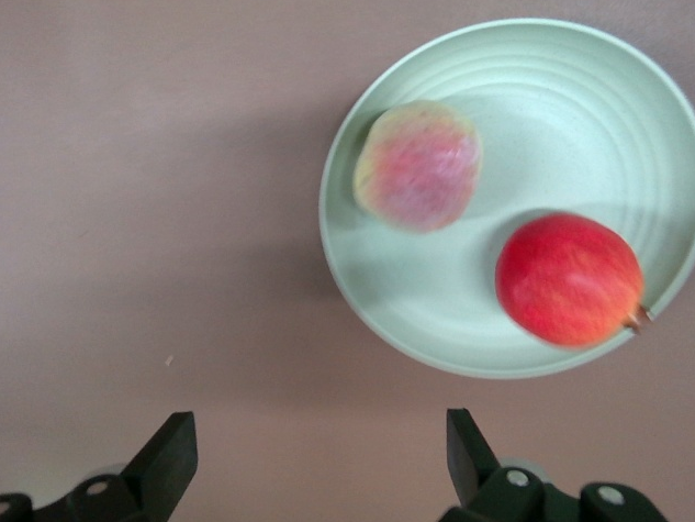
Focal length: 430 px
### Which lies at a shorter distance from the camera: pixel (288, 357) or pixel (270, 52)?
pixel (270, 52)

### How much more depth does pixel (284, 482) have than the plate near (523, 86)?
0.183 meters

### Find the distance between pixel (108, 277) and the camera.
0.398 meters

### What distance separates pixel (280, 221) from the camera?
0.331 meters

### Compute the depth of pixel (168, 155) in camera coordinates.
0.335 meters

